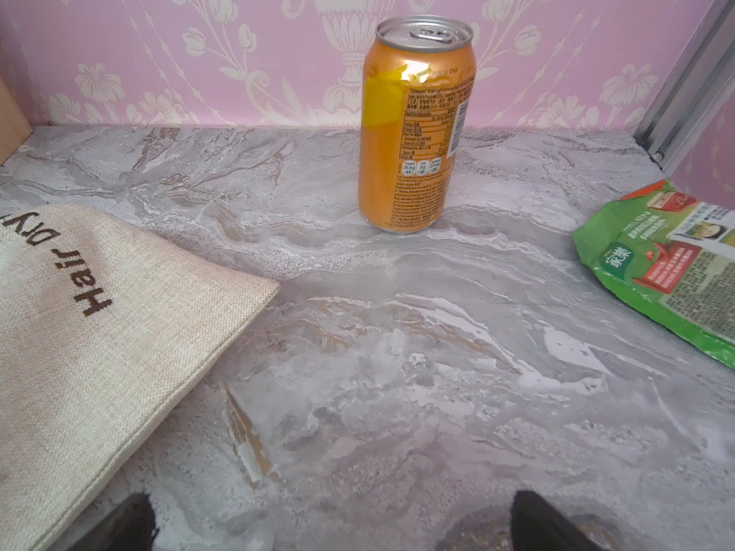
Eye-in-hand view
<question>Is 380 mm more than the distance from the fingertips to the orange can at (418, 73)?</question>
<answer>Yes.</answer>
<question>Gripper needs to face the beige pouch. What's the shift across and up/down?</question>
<answer>Left by 122 mm; up by 9 mm.</answer>
<question>Relative to the TCP, is the green packet off to the right?</question>
<answer>Yes.</answer>
<question>How much more forward travel do the fingers need to be level with the green packet?</question>
<answer>140 mm.</answer>
<question>How far must the end effector move forward until its tips are level with the beige pouch?</question>
<answer>49 mm.</answer>
